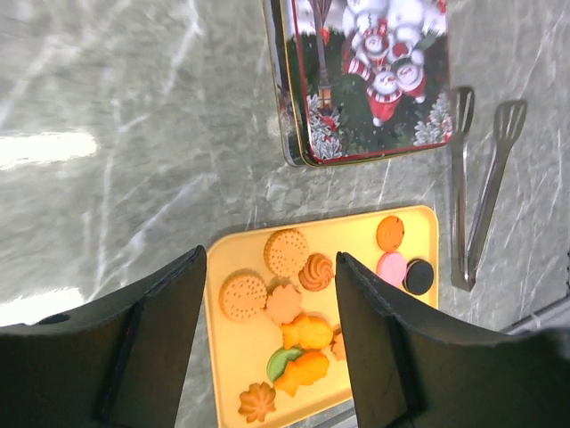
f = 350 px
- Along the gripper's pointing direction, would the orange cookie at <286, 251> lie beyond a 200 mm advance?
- No
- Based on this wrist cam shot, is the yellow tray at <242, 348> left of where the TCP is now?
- Yes
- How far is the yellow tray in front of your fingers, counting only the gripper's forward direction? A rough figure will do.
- 40 mm
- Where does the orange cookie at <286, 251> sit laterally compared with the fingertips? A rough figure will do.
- Right: 7 mm
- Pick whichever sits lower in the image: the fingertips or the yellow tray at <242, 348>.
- The yellow tray at <242, 348>
